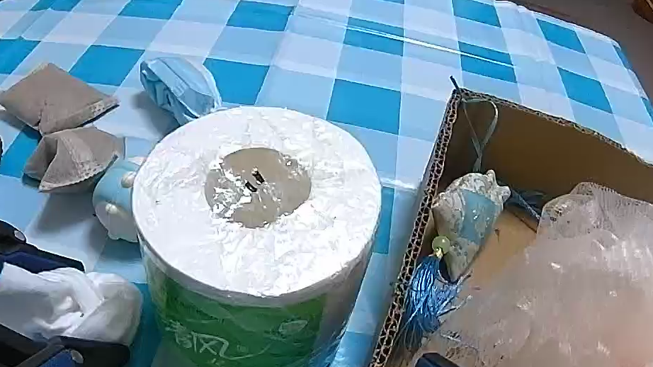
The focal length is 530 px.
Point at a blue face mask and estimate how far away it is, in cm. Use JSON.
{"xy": [179, 83], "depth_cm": 33.4}
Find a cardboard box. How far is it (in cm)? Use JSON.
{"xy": [533, 151], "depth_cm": 28.0}
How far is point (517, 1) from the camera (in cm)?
217.0
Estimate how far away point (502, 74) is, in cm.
42.4
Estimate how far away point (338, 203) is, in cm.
19.6
